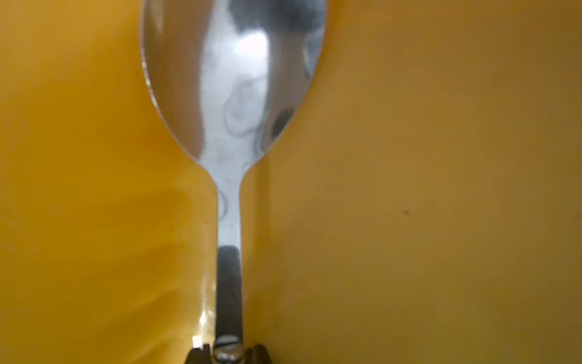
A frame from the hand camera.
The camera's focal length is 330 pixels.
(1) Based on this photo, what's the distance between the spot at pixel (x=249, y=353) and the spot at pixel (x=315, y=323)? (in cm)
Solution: around 2.0 centimetres
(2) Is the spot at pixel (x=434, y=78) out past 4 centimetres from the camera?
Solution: yes
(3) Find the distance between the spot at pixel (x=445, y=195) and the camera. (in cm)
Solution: around 7.2 centimetres
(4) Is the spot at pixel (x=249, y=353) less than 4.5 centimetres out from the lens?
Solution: no
